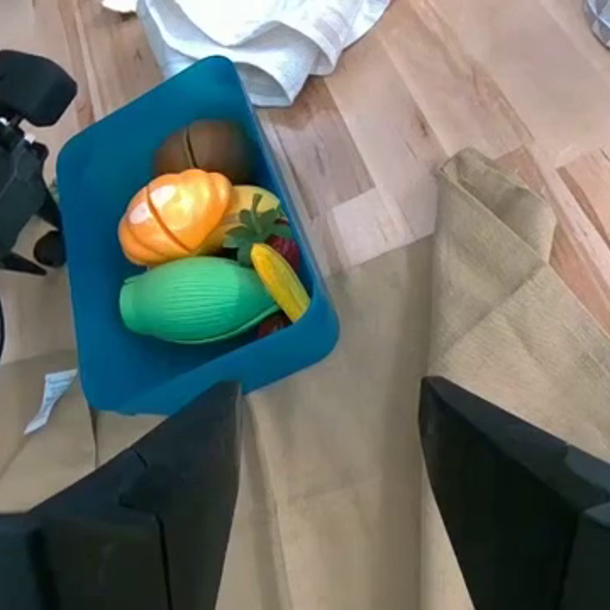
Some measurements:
Along the tool's pointing axis, how far past the tip is the white care label at (58,380)? A rough figure will do. About 9 inches
how far is the white care label at (58,380) off the gripper centerline, left or right? A rough figure will do. 6 inches left
